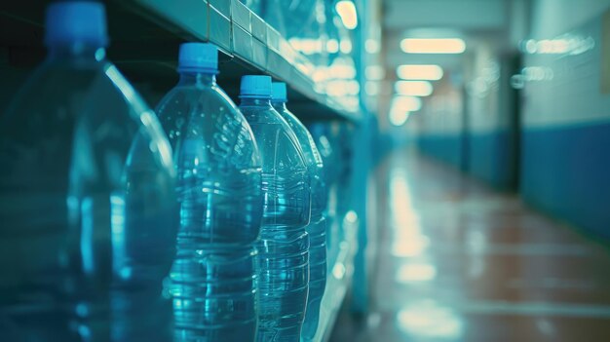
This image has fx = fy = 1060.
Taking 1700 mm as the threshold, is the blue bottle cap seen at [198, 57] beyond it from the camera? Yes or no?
no
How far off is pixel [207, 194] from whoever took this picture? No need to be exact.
869 mm
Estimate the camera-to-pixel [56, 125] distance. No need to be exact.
735 mm
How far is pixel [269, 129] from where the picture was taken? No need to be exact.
1004 mm
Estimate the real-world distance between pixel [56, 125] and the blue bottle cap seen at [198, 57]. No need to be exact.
132 mm
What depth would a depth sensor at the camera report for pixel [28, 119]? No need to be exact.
740 mm
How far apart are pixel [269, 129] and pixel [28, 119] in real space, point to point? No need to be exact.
308 mm
